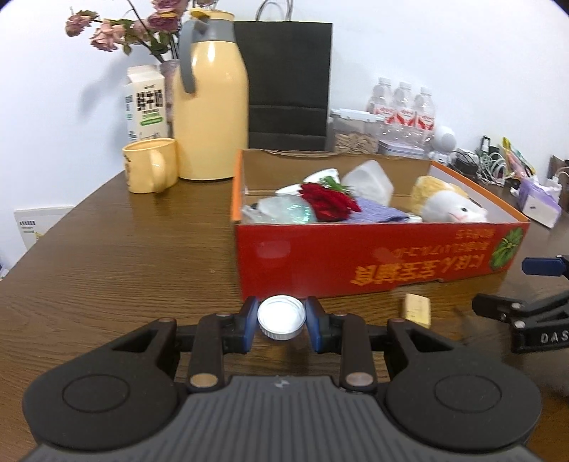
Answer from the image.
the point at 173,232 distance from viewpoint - 11.5 in
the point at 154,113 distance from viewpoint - 18.0 in
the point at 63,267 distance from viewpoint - 8.7 in
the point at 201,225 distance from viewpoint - 12.1 in
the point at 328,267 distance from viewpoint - 7.5 in
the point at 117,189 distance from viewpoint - 16.3 in
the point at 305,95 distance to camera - 19.9 in
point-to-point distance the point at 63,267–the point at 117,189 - 9.2 in
